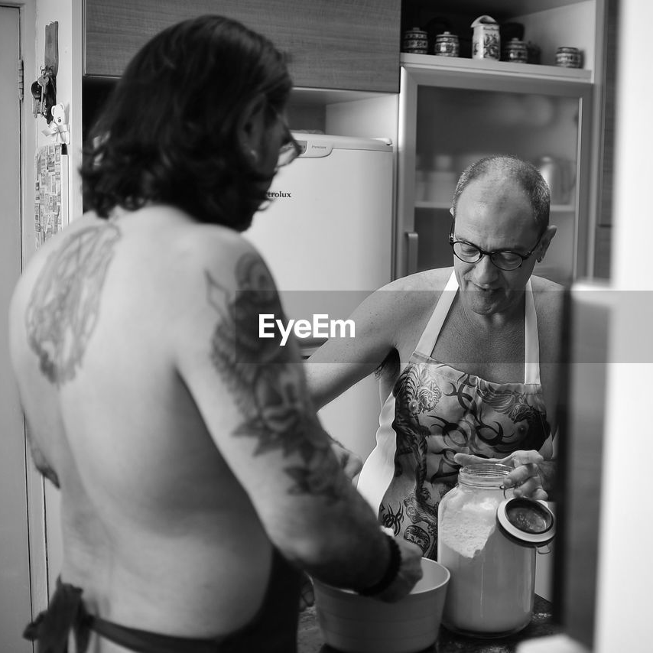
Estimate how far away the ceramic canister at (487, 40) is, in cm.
277.3
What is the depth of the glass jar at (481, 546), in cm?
111.3
